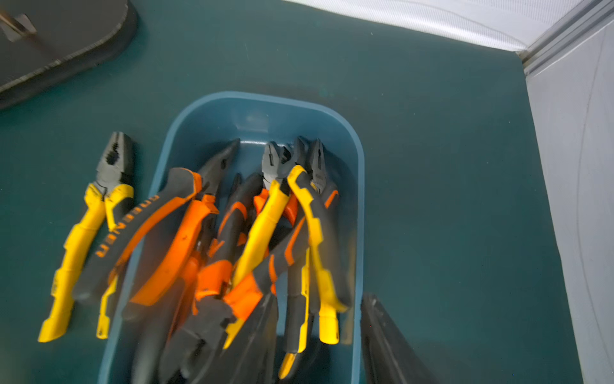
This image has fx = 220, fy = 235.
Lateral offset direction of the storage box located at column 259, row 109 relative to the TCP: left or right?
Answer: Left, I think.
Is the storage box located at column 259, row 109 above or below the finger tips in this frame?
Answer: The storage box located at column 259, row 109 appears above the finger tips in the frame.
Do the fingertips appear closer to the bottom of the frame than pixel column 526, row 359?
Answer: No.
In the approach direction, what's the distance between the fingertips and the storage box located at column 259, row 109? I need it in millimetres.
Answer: 158 millimetres or so.
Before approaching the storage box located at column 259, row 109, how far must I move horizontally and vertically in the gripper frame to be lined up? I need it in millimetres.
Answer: Shift 54 millimetres to the left and 58 millimetres up.
